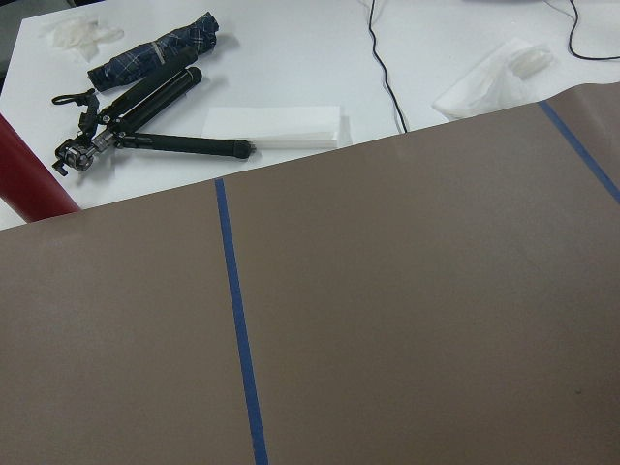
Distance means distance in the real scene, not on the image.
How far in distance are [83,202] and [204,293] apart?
33.0 cm

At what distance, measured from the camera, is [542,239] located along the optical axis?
44.2 centimetres

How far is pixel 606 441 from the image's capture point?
1.119 feet

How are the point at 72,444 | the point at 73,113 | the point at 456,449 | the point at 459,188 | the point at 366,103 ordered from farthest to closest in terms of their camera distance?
1. the point at 73,113
2. the point at 366,103
3. the point at 459,188
4. the point at 72,444
5. the point at 456,449

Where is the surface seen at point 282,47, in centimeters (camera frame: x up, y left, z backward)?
(34.6, 5.2, -83.2)

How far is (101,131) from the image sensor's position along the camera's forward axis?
2.293ft

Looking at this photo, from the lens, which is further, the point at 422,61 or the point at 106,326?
the point at 422,61

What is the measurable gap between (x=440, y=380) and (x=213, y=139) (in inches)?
18.50

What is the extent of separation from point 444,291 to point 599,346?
0.438 feet

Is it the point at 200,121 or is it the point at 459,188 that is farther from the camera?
the point at 200,121

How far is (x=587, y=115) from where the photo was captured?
1.712 feet

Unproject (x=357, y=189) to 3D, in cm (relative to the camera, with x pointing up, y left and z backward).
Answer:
(5.1, -5.2, -49.9)

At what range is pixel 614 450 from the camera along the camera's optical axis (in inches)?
13.26

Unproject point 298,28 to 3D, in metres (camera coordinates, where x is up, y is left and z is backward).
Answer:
(0.396, 0.022, -0.862)

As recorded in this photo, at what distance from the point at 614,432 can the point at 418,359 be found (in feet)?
0.508

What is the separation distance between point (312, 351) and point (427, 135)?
292 mm

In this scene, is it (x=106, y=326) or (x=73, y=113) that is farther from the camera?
(x=73, y=113)

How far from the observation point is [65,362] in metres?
0.418

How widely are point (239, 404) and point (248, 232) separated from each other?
17.5 cm

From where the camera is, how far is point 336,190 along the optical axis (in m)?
0.501

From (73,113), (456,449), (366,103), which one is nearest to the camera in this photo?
(456,449)

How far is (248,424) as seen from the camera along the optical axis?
373 millimetres

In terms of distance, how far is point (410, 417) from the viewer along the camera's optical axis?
365 mm
